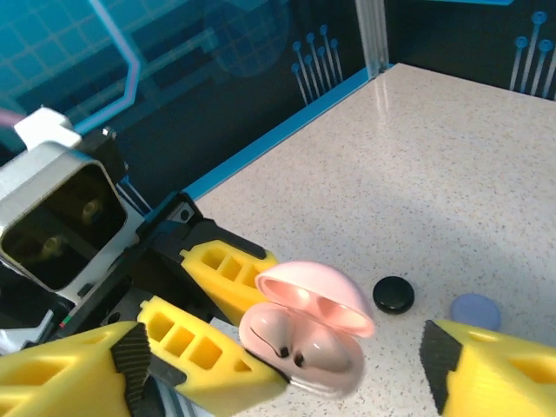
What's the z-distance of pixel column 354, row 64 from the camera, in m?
0.827 m

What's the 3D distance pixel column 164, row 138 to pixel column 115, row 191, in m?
0.578 m

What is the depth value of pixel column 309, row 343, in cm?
11.9 cm

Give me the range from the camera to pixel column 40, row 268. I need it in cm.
11.7 cm

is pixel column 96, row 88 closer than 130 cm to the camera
yes

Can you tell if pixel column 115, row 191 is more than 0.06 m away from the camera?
yes

